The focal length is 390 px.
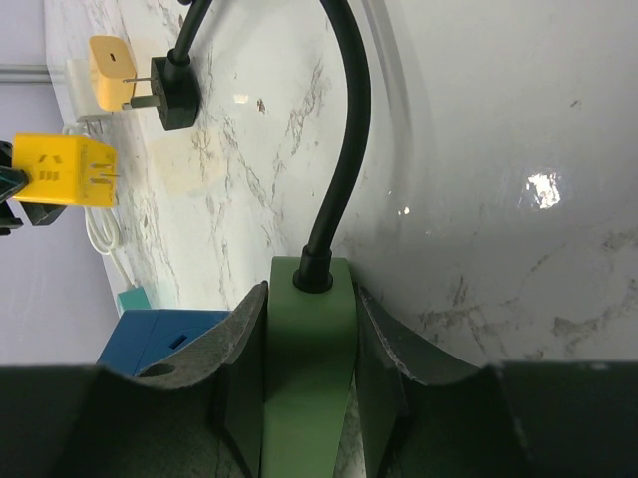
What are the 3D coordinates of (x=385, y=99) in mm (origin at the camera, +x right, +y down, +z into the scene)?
(21, -44, 120)

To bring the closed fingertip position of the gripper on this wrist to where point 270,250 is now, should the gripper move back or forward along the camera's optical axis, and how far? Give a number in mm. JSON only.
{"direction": "forward", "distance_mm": 55}

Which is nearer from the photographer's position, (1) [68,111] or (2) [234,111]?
(2) [234,111]

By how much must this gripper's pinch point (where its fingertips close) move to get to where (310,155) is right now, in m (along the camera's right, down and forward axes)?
(-0.001, -0.055, 0.008)

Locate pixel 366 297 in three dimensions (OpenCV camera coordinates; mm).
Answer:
(16, 19, 128)

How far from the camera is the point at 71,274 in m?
0.806

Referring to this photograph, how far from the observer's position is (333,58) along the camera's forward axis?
0.134 metres

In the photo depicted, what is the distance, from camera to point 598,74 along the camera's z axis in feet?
0.251

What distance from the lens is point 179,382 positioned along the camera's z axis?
0.199ft

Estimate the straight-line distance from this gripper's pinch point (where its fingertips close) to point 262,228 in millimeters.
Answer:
68

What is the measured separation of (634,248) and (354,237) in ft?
0.280

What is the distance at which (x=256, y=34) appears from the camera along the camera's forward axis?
167 mm

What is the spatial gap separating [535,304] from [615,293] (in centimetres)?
1.8

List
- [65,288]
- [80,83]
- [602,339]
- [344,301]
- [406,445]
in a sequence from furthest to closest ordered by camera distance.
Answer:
[65,288]
[80,83]
[344,301]
[602,339]
[406,445]

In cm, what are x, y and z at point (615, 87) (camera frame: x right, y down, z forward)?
(5.8, -3.0, 7.5)

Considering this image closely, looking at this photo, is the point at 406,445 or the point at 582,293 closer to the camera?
the point at 406,445

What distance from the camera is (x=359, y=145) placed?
114 mm

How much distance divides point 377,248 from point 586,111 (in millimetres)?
75

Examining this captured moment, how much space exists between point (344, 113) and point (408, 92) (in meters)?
0.029

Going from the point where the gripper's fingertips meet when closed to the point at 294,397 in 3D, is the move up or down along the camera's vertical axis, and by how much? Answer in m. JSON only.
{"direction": "down", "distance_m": 0.031}

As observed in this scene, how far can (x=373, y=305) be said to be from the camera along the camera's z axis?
0.119m

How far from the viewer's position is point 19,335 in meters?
0.750

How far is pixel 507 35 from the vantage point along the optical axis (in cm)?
8.8

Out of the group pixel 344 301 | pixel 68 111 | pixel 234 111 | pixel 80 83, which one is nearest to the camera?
pixel 344 301

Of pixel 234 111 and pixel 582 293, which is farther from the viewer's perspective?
pixel 234 111

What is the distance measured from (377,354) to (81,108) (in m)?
0.432

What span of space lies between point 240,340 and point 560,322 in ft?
0.254
